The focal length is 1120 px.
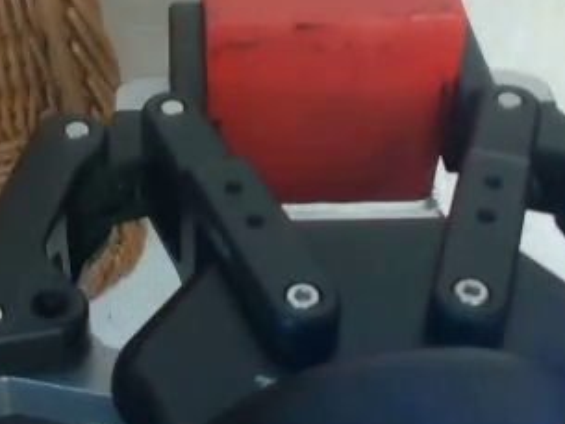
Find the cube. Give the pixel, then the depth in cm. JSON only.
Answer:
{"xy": [330, 39], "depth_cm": 19.9}

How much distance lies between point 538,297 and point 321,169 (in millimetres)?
79

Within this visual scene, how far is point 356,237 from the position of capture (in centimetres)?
15.6

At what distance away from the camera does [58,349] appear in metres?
0.146

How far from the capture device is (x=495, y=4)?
38.4 centimetres

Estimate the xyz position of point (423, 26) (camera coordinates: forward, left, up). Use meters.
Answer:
(0.199, -0.024, 0.032)

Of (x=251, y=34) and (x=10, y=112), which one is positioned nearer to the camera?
(x=251, y=34)

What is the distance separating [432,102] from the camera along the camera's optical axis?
210 mm

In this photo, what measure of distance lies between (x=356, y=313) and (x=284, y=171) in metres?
0.080

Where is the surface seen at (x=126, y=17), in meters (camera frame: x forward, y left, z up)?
(0.384, 0.053, 0.067)

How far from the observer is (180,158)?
0.545 feet

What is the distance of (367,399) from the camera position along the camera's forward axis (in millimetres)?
117

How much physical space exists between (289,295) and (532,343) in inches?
1.17

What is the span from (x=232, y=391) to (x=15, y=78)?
27.7 cm

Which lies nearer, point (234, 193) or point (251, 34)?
point (234, 193)

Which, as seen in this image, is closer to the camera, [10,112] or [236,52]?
[236,52]

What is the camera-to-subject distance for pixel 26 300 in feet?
0.487

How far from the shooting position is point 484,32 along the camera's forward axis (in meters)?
0.392
